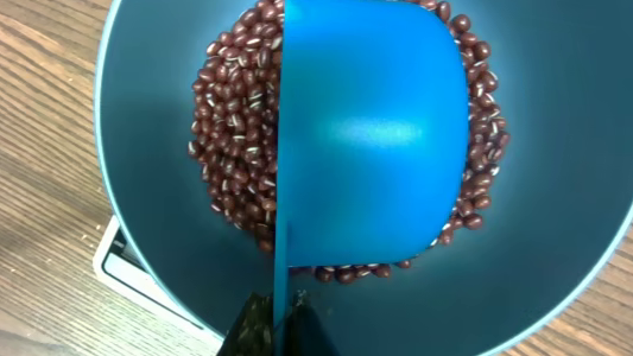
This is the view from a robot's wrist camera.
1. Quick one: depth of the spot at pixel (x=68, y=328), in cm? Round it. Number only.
23
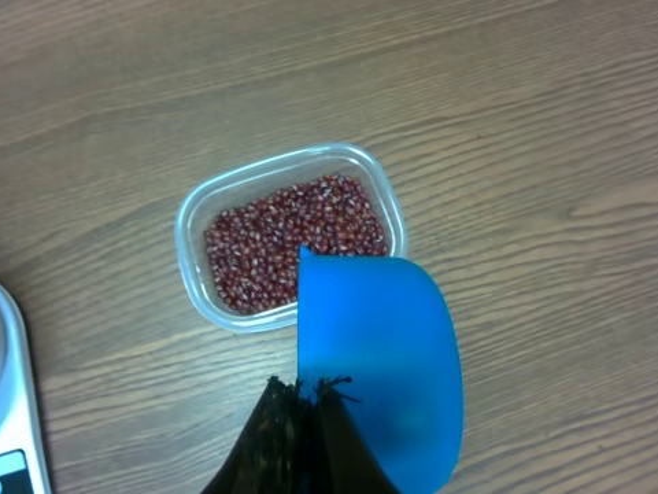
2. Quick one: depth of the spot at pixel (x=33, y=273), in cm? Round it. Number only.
37
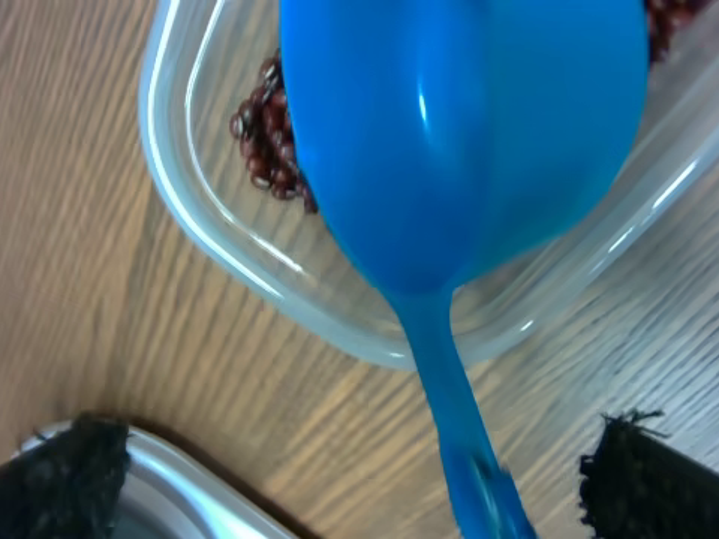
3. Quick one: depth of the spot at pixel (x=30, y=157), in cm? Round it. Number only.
22
